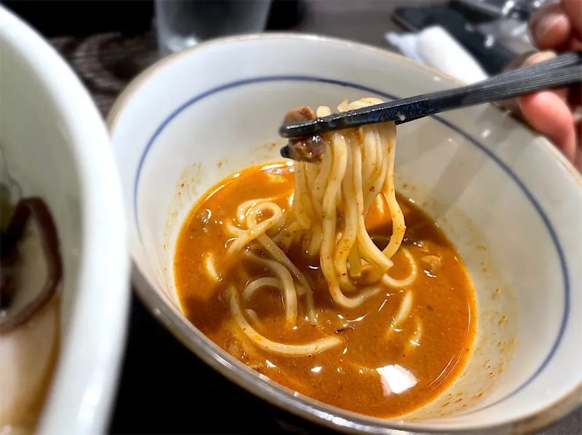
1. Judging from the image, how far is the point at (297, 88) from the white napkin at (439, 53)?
10.5 centimetres
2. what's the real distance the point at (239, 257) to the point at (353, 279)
4.3 centimetres
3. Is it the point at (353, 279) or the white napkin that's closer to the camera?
The point at (353, 279)
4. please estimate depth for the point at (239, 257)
26.1 centimetres
